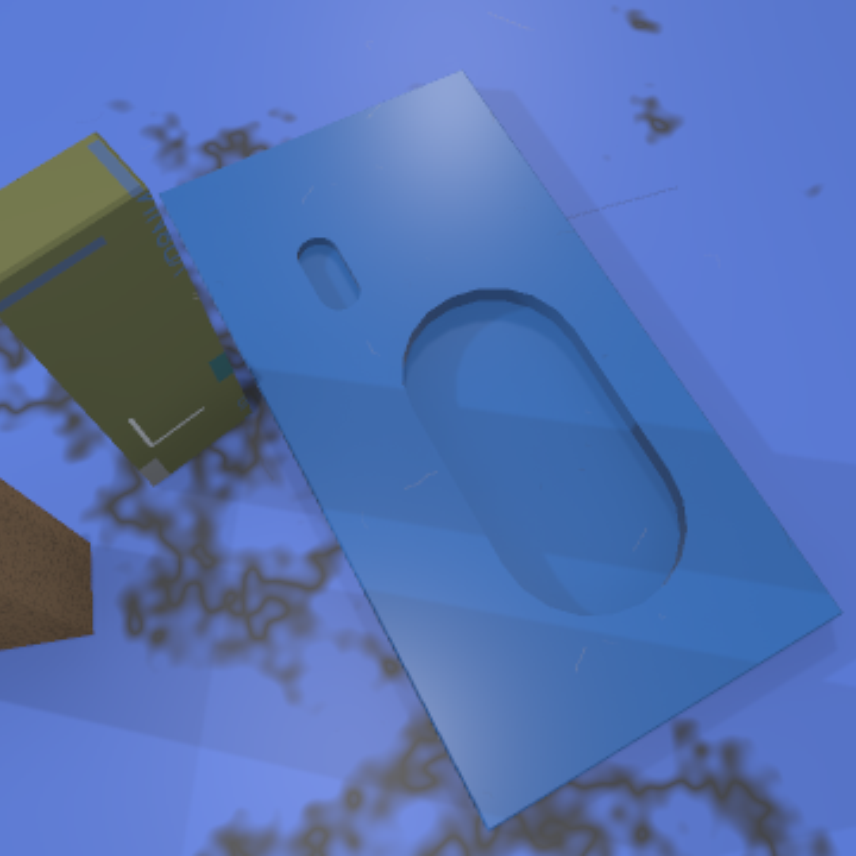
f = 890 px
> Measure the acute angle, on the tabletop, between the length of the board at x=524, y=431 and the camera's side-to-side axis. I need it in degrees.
62°.
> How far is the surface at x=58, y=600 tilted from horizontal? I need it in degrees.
90°.
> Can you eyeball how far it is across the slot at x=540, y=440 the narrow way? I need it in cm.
5.3 cm.
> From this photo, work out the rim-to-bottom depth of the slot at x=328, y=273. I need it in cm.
0.4 cm.
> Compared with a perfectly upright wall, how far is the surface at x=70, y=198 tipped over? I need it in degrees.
90°.
